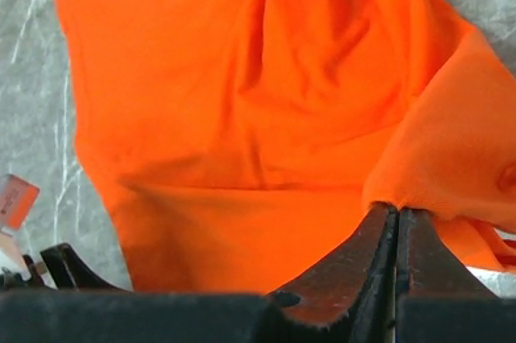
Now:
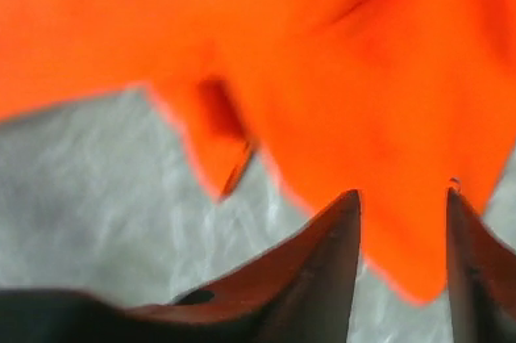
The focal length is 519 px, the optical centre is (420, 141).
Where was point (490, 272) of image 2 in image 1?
on the gripper
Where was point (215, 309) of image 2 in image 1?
on the gripper
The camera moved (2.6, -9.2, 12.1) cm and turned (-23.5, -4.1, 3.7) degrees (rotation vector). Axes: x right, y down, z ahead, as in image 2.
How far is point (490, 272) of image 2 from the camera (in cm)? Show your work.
In image 1: it moves with the camera, so can't triangulate
Depth by eye ≈ 8.8 cm
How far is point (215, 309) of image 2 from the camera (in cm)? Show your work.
In image 1: it moves with the camera, so can't triangulate
Depth by eye ≈ 6.8 cm
